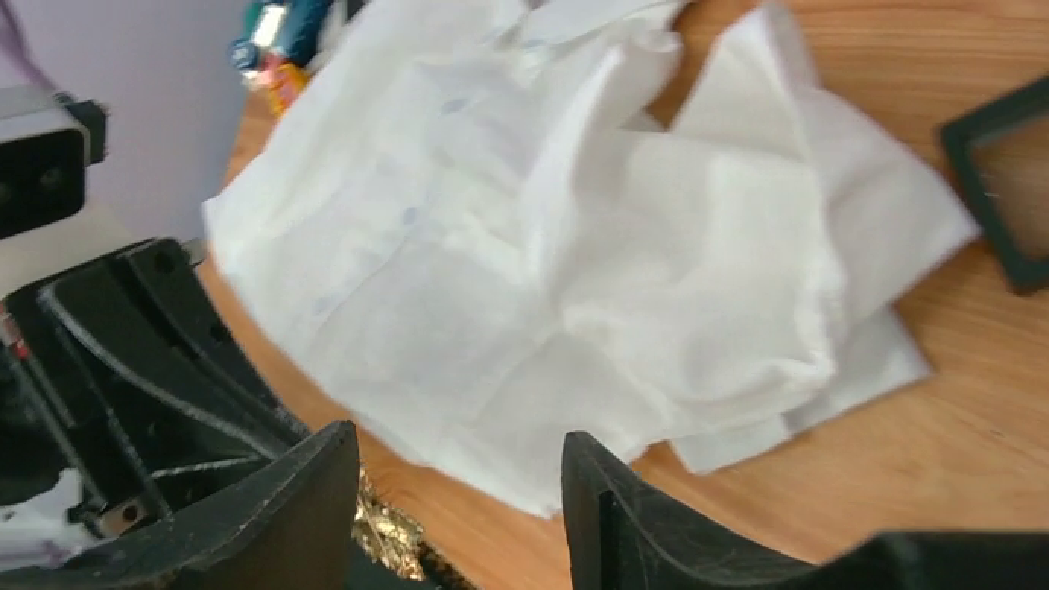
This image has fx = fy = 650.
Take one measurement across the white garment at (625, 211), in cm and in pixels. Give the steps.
Actual size ≈ 28.0 cm
Edges: (395, 448), (798, 34)
Size in the image = √((798 − 395)² + (448 − 34)²) = 578 px
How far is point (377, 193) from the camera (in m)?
0.469
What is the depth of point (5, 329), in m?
0.212
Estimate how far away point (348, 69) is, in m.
0.489
